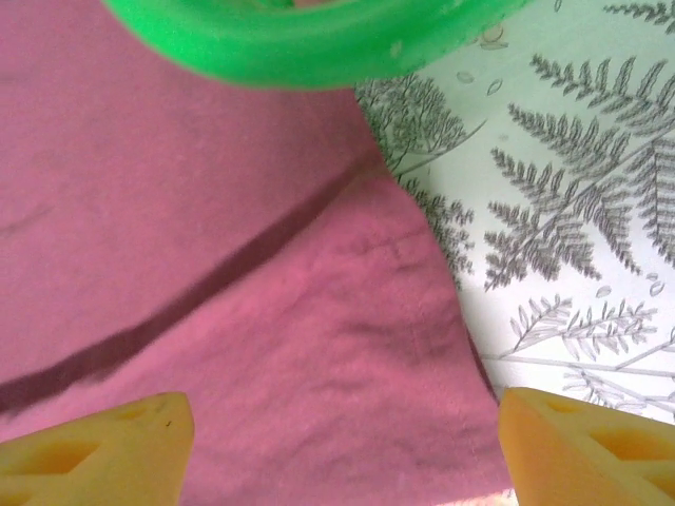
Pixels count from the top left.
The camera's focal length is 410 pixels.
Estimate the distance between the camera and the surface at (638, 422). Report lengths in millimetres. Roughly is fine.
Maybe 72 millimeters.

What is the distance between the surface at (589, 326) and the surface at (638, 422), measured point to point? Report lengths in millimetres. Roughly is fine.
That's roughly 89 millimeters.

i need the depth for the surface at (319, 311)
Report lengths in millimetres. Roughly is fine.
It's roughly 181 millimeters from the lens.

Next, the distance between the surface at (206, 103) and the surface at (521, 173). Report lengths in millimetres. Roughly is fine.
Around 146 millimeters, point to point.

